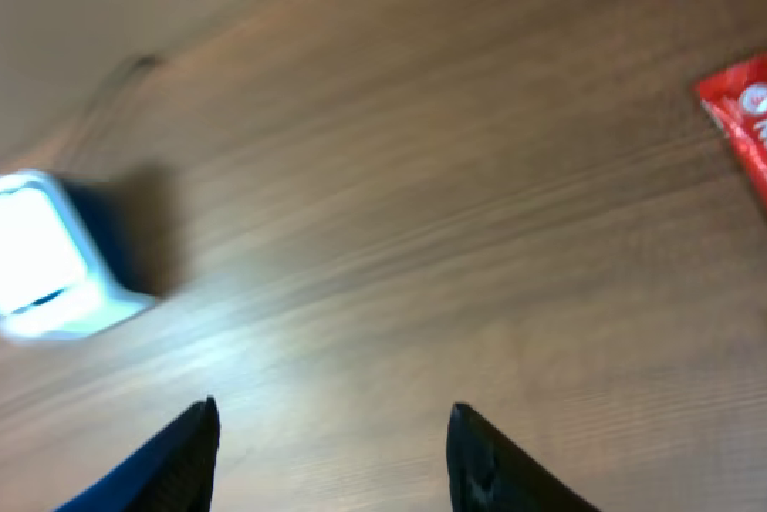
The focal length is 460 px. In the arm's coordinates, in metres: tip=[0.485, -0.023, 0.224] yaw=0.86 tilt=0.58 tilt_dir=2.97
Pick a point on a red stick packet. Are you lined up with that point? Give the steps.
Red stick packet: at (744, 104)
Spot straight below the gripper: (441, 325)
Error right in the picture ~ 0.169 m
Error up in the picture ~ 0.128 m
Picture right, in the arm's axes = (cos(yaw), sin(yaw)) = (cos(0.86), sin(0.86)) = (0.652, 0.758)
Picture up, in the arm's axes = (-sin(yaw), cos(yaw)) = (-0.758, 0.652)
Move = error right * picture right + error up * picture up = 0.169 * (0.652, 0.758) + 0.128 * (-0.758, 0.652) = (0.013, 0.212) m
Target = tip + move = (0.485, -0.023) + (0.013, 0.212) = (0.498, 0.189) m
Distance to move = sqrt(0.013**2 + 0.212**2) = 0.212 m
Lined up (within 0.02 m)? 0.212 >= 0.02, so no
